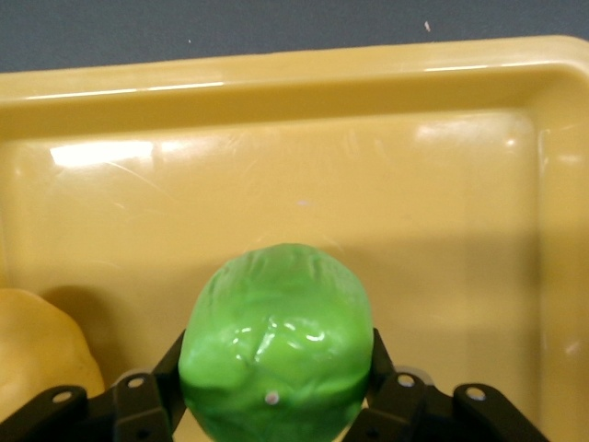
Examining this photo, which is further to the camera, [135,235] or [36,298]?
[135,235]

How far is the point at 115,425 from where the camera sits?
8.6cm

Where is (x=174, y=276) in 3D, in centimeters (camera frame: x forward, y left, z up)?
(18.6, 6.4, -2.8)

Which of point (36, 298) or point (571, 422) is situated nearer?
point (36, 298)

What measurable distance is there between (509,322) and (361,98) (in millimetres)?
139

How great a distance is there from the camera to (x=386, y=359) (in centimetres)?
12.7

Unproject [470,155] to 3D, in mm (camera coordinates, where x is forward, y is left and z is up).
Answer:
(180, -88, 34)

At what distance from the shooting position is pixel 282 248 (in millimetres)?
131

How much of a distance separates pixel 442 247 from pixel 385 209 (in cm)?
3.6

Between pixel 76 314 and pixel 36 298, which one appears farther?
pixel 76 314

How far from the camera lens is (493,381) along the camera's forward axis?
0.19 metres

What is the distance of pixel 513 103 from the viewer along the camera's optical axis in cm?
17.6

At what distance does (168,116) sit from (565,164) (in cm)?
19.4

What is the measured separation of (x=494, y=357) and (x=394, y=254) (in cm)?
7.8

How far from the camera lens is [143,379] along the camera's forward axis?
11.3 centimetres

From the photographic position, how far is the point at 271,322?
0.339 feet

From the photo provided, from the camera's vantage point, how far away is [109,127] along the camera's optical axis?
0.587 ft

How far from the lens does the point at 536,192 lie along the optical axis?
0.593 ft

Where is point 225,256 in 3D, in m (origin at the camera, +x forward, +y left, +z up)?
(0.185, 0.037, -0.018)

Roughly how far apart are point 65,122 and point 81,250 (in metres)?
0.07

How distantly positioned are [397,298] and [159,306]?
0.411 ft
